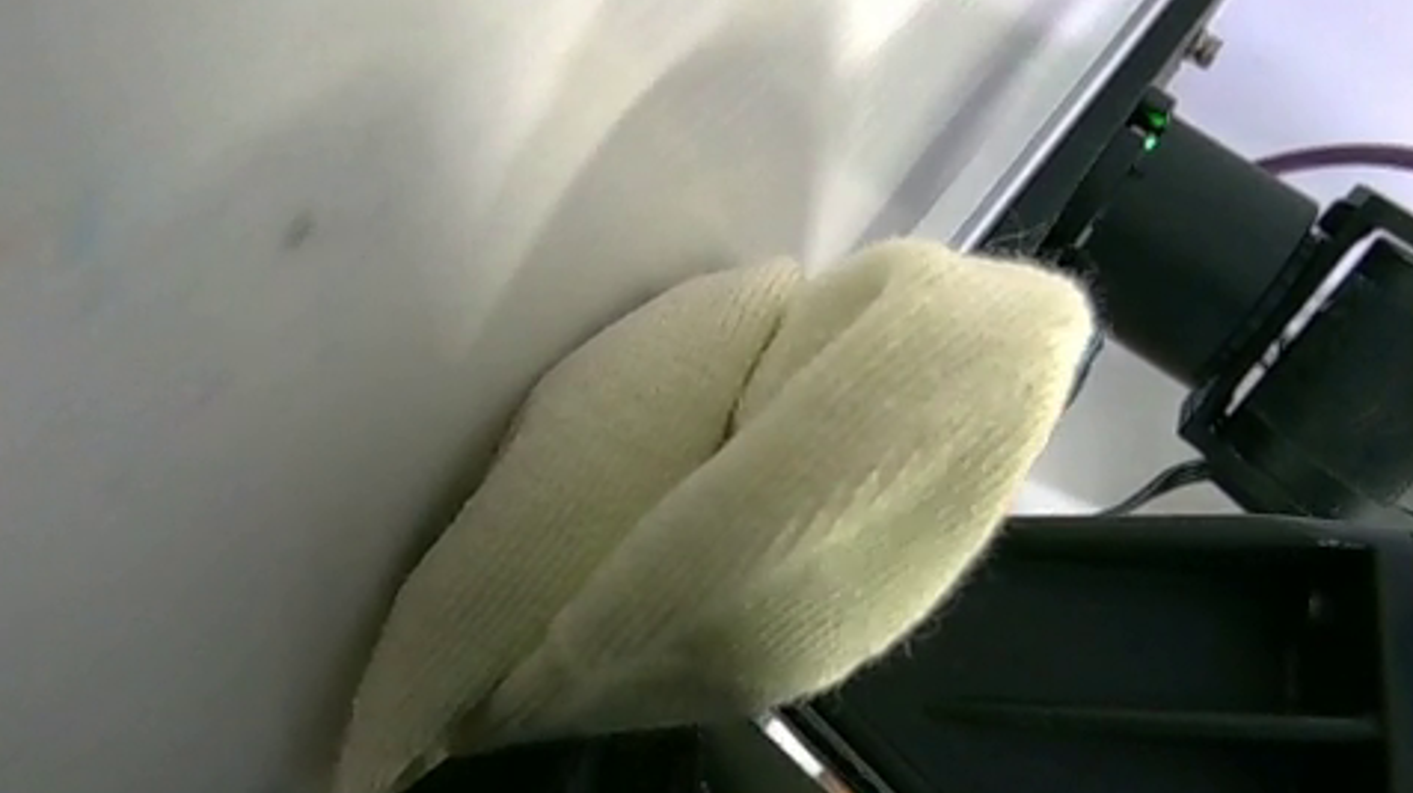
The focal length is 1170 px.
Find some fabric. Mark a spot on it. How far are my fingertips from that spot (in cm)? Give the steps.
Where the fingertips would meet: pixel (646, 651), depth ≈ 14.9 cm
Fabric: pixel (746, 488), depth ≈ 8.6 cm
Ahead = object depth − fingertip depth = 8.6 − 14.9 = -6.3 cm
Right of the fingertips ≈ 1.0 cm
Down from the fingertips ≈ -1.9 cm
Total distance = √(ahead² + right² + down²) = √((-6.3)² + 1.0² + (-1.9)²) = 6.7 cm
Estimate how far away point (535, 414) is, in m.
0.093
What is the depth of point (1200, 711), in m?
0.133
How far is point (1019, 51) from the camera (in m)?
0.195
